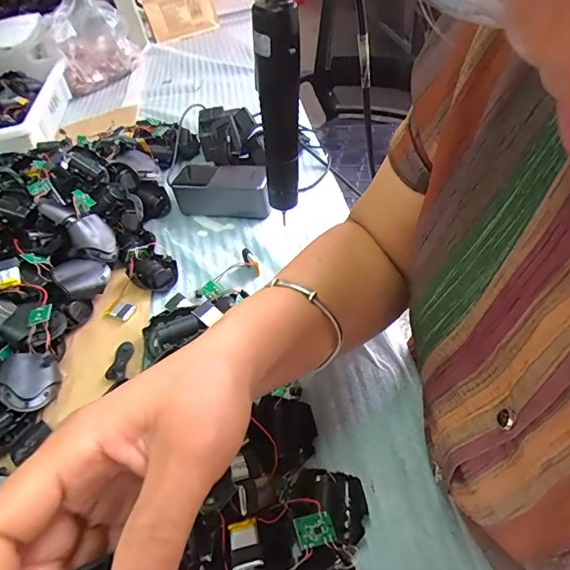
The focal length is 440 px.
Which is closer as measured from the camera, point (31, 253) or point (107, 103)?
point (31, 253)

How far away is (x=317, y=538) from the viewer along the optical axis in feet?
0.913

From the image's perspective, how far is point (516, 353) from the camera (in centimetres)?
21.3

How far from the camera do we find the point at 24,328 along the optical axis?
44.3cm

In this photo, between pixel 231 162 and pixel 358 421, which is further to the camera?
pixel 231 162

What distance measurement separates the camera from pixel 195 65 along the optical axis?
964mm

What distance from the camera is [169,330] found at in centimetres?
41.4

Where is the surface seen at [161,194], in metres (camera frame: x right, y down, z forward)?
(-0.172, -0.127, 0.615)

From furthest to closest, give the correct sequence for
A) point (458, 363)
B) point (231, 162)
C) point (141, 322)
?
point (231, 162), point (141, 322), point (458, 363)

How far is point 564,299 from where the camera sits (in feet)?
0.619

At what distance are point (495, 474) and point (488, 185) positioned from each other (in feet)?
0.493

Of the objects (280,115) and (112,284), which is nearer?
(280,115)

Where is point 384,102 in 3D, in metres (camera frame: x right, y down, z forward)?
(0.286, -0.526, 1.253)

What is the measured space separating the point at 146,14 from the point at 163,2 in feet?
0.203

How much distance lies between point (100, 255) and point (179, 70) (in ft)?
1.977

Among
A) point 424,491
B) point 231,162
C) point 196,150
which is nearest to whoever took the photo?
point 424,491

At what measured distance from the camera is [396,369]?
0.402m

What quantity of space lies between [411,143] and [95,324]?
381mm

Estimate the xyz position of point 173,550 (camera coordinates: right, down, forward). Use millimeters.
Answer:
(-38, 91, 150)

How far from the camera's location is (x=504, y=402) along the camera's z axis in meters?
0.221

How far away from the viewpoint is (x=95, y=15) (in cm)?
94.4

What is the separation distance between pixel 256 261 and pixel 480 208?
1.028 ft

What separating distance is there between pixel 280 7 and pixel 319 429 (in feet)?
1.105
